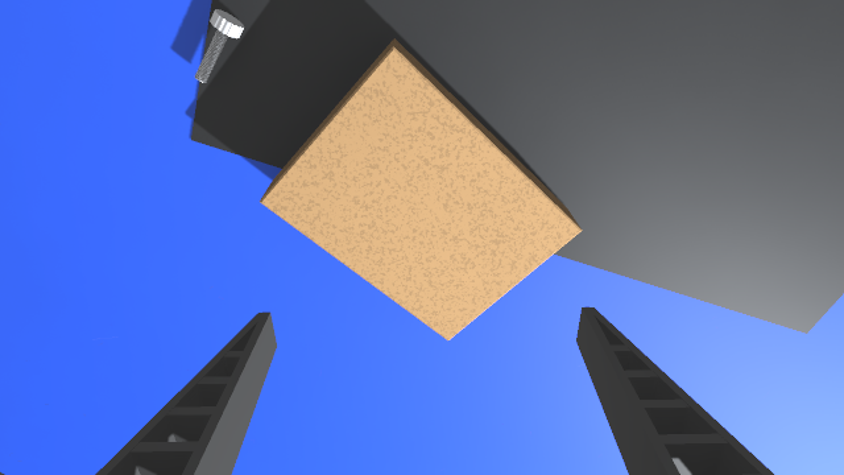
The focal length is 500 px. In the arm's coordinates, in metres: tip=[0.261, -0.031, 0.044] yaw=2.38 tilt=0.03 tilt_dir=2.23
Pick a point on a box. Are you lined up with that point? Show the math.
Box: pixel (420, 197)
Spot straight below the gripper: (418, 198)
Error right in the image ≈ 0.000 m
Error up in the image ≈ 0.000 m
Image right, in the arm's axes = (cos(yaw), sin(yaw)) = (cos(2.38), sin(2.38)) = (-0.724, 0.690)
Image up, in the arm's axes = (-sin(yaw), cos(yaw)) = (-0.690, -0.724)
Move = error right * image right + error up * image up = 0.000 * (-0.724, 0.690) + 0.000 * (-0.690, -0.724) = (0.000, 0.000) m
Target = tip + move = (0.261, -0.031) + (0.000, 0.000) = (0.261, -0.031) m
Length of the move = sqrt(0.000^2 + 0.000^2) = 0.000 m
Lined up (within 0.02 m)? 0.000 < 0.02, so yes
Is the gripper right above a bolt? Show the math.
Bolt: pixel (218, 42)
Spot straight below the gripper: (418, 198)
Error right in the image ≈ -0.079 m
Error up in the image ≈ 0.063 m
Image right, in the arm's axes = (cos(yaw), sin(yaw)) = (cos(2.38), sin(2.38)) = (-0.724, 0.690)
Image up, in the arm's axes = (-sin(yaw), cos(yaw)) = (-0.690, -0.724)
Move = error right * image right + error up * image up = -0.079 * (-0.724, 0.690) + 0.063 * (-0.690, -0.724) = (0.014, -0.100) m
Target = tip + move = (0.261, -0.031) + (0.014, -0.100) = (0.275, -0.131) m
Length of the move = sqrt(0.014^2 + (-0.100)^2) = 0.101 m
Lined up (within 0.02 m)? 0.101 >= 0.02, so no
